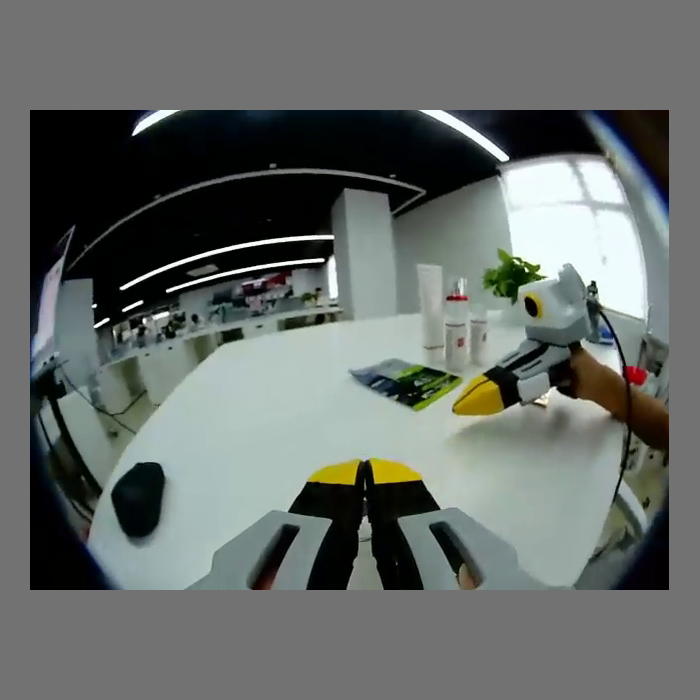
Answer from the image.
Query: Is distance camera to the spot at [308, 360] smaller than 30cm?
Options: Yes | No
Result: No
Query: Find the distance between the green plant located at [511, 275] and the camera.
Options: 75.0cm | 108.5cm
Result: 75.0cm
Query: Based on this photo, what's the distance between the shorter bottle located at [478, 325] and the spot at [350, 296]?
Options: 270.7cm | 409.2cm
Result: 270.7cm
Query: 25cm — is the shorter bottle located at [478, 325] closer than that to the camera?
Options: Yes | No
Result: No
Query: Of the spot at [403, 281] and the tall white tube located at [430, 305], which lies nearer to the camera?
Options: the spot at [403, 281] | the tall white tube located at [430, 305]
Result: the tall white tube located at [430, 305]
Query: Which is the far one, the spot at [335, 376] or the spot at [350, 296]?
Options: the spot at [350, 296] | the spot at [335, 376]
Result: the spot at [350, 296]
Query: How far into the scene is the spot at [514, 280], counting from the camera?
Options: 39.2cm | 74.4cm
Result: 74.4cm
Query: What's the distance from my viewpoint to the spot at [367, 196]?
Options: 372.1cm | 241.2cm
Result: 241.2cm
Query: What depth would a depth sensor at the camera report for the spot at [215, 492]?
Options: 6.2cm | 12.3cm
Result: 12.3cm
